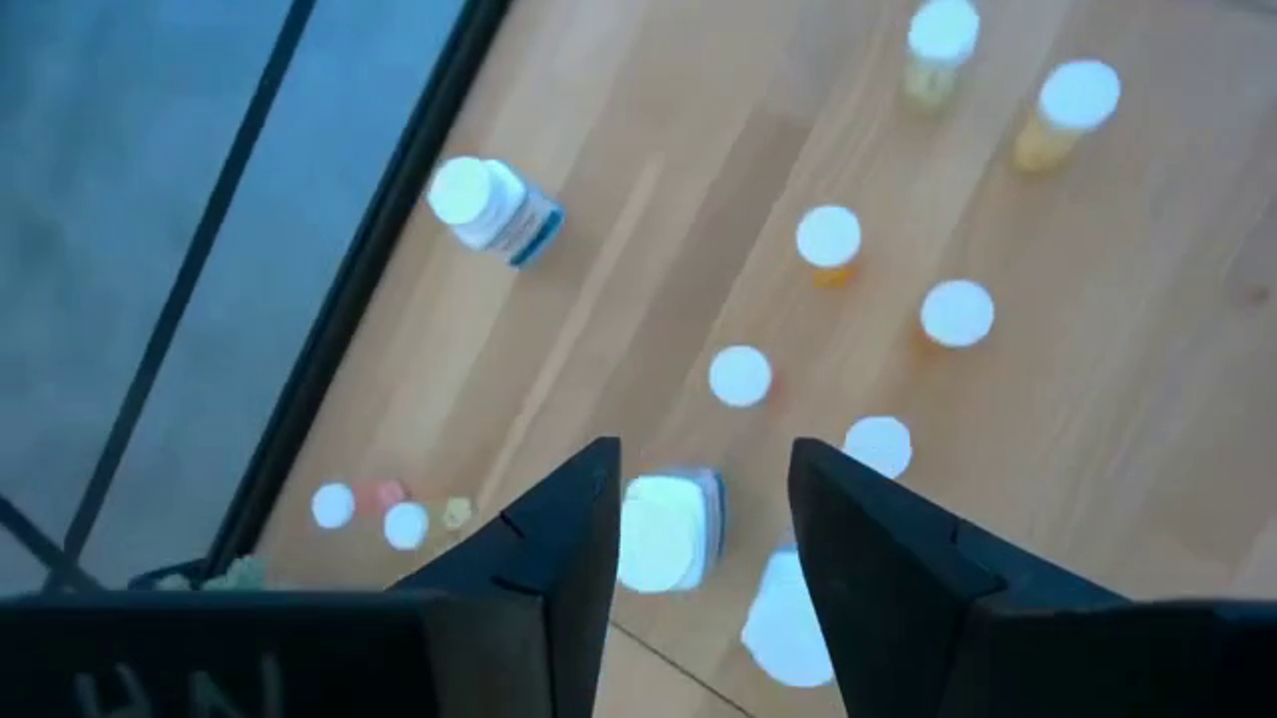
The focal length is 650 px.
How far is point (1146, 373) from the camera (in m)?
0.288
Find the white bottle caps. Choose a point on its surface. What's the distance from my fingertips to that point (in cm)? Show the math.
Where the fingertips would meet: pixel (704, 477), depth ≈ 11.0 cm
White bottle caps: pixel (829, 236), depth ≈ 27.5 cm
Ahead = object depth − fingertip depth = 27.5 − 11.0 = 16.5 cm
Right of the fingertips ≈ 6.9 cm
Down from the fingertips ≈ -7.4 cm
Total distance = √(ahead² + right² + down²) = √(16.5² + 6.9² + (-7.4)²) = 19.4 cm
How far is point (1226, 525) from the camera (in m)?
0.311
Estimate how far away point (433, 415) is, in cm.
45.0
